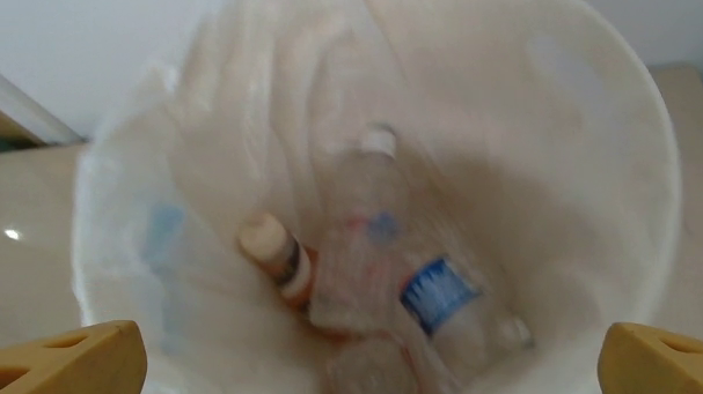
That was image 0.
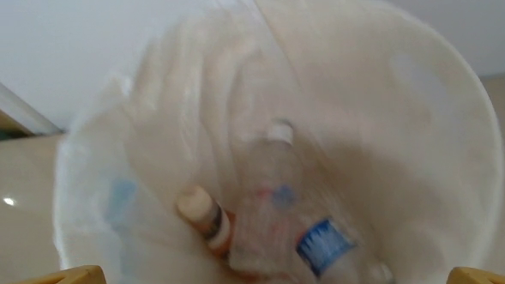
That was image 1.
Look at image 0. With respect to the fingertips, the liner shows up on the right side of the frame.
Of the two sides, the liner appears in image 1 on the right.
